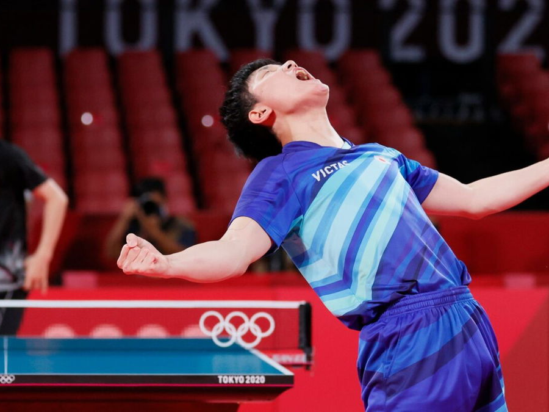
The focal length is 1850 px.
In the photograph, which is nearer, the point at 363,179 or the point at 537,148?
the point at 363,179

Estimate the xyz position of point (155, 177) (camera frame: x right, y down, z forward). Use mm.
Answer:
(-859, -207, 13326)

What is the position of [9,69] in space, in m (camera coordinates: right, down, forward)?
(-2.92, -1.50, 20.39)

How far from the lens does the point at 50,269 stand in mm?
13949

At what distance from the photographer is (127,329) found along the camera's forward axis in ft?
28.2

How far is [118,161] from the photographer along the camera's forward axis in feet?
56.0

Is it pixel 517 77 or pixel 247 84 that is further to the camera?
pixel 517 77

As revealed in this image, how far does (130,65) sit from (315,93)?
1575 cm

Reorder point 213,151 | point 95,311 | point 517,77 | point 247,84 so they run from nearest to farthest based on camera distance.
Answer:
point 247,84, point 95,311, point 213,151, point 517,77

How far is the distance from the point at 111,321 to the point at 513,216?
653 cm

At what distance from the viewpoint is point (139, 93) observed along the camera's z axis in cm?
1956

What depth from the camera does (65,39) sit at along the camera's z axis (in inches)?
848

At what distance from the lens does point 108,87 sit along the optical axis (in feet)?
63.7

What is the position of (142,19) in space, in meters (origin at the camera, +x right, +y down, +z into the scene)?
(-1.55, -2.19, 21.75)

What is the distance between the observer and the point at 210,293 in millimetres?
9395

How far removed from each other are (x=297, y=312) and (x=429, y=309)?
3642 mm

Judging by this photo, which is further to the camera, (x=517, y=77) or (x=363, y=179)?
(x=517, y=77)

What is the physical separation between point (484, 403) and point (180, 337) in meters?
2.41

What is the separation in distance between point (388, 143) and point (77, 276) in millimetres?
7488

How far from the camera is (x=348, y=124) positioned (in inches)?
737

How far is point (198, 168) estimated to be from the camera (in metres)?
17.8

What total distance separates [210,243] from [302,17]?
59.6 ft

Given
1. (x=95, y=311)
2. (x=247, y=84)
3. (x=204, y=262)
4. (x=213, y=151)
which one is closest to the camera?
(x=204, y=262)
